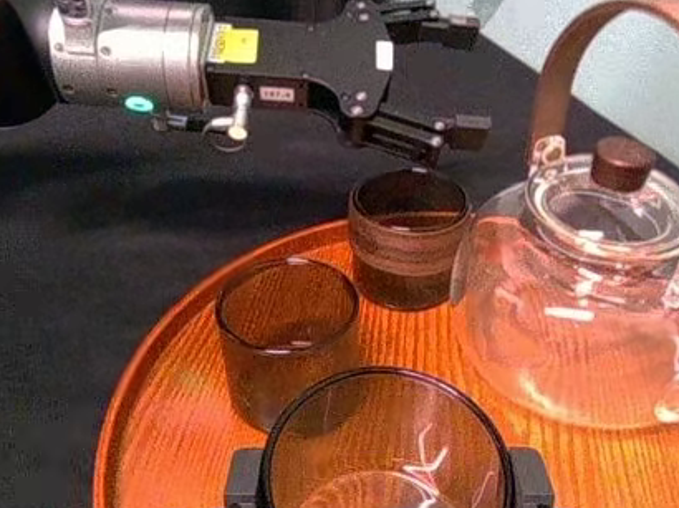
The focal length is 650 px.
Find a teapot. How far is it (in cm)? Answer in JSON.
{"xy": [603, 293], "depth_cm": 28.5}
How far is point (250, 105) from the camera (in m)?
0.347
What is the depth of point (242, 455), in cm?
17.4
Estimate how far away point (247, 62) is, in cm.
34.6
